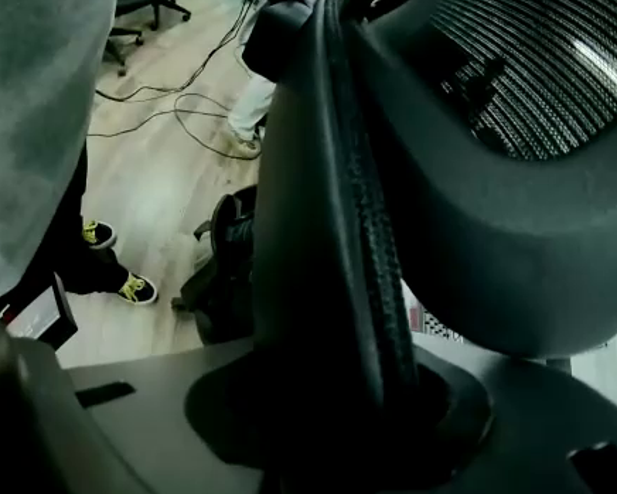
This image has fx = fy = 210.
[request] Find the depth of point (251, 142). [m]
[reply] about 1.205 m
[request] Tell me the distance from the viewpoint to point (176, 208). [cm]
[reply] about 93.6 cm
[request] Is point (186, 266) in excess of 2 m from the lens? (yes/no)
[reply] no
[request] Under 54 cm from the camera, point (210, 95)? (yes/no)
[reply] no
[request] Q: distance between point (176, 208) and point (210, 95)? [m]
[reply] about 0.825 m
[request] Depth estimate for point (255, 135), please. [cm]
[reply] about 119.9 cm
